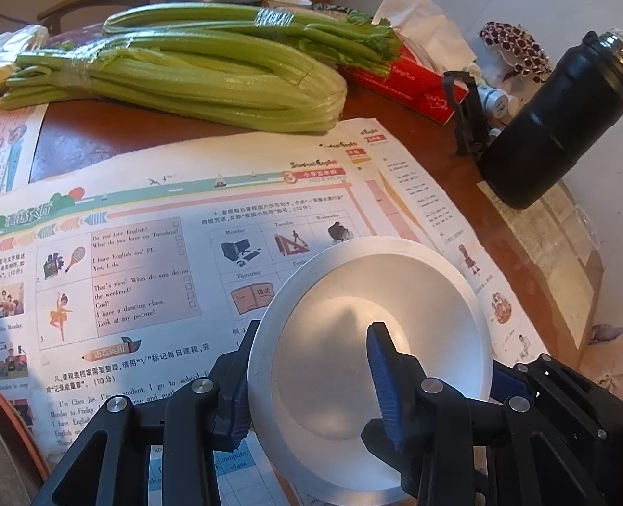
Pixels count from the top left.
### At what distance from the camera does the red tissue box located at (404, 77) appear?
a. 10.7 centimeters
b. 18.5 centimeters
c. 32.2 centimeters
c. 32.2 centimeters

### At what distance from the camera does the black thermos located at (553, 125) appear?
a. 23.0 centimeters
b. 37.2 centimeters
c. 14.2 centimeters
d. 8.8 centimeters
a. 23.0 centimeters

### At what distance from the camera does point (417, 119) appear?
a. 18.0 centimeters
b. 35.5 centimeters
b. 35.5 centimeters

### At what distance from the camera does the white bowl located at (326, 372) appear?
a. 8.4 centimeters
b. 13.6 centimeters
b. 13.6 centimeters

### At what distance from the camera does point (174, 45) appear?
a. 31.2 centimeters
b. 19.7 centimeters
b. 19.7 centimeters

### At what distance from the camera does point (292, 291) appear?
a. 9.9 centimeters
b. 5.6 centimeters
a. 9.9 centimeters

